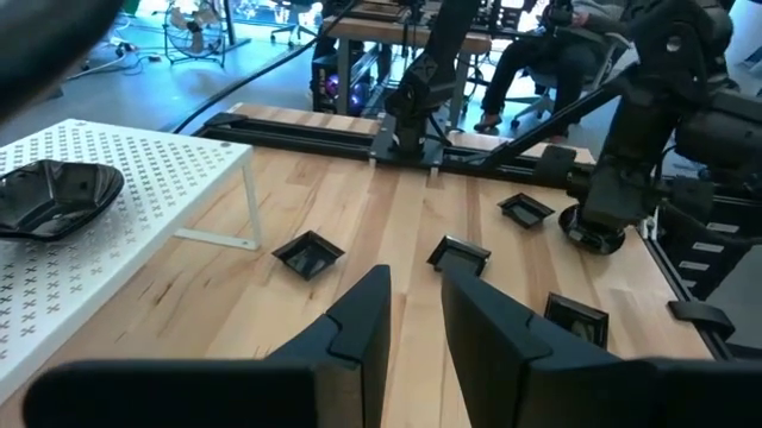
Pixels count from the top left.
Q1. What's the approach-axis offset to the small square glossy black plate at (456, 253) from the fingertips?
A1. Roughly 342 mm ahead of the tips.

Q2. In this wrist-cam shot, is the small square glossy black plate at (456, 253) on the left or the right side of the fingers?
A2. Going by the photo, right.

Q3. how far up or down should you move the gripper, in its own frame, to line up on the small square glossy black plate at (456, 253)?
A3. You'd move 151 mm down.

